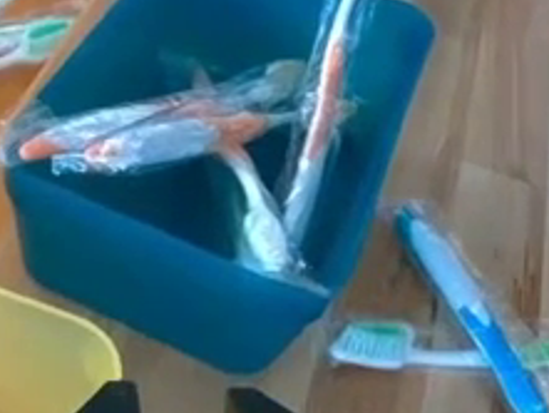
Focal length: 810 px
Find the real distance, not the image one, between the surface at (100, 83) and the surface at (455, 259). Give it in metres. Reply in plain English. Just about 0.172 metres.
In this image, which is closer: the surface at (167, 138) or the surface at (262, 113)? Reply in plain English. The surface at (167, 138) is closer to the camera.
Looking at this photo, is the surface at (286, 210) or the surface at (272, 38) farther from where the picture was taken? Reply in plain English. That's the surface at (272, 38).
